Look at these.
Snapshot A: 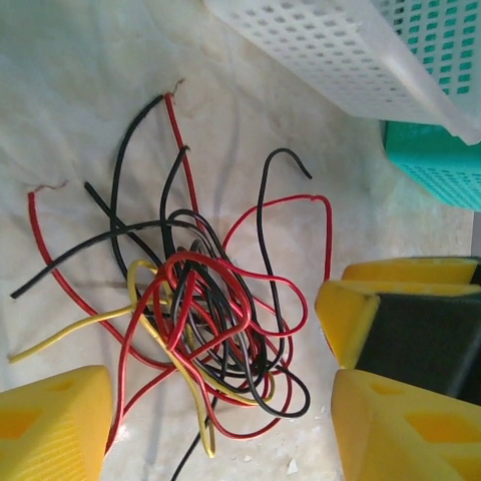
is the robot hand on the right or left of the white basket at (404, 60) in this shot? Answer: left
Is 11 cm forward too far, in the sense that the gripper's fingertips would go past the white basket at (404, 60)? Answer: nope
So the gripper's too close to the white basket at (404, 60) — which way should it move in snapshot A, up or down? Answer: down
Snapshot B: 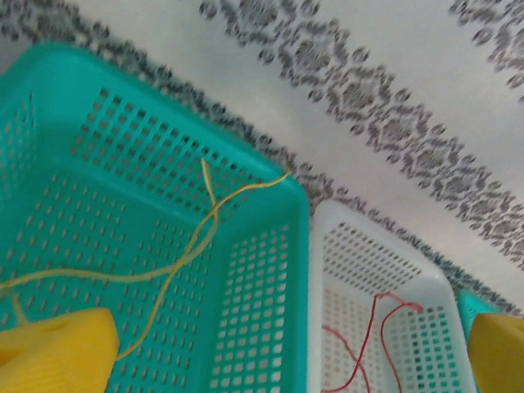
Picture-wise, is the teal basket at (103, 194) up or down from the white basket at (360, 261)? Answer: up
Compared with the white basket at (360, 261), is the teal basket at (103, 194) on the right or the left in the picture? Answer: left
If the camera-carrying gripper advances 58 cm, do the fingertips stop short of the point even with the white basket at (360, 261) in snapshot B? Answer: nope
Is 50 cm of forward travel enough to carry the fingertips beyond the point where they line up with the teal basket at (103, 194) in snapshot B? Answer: yep
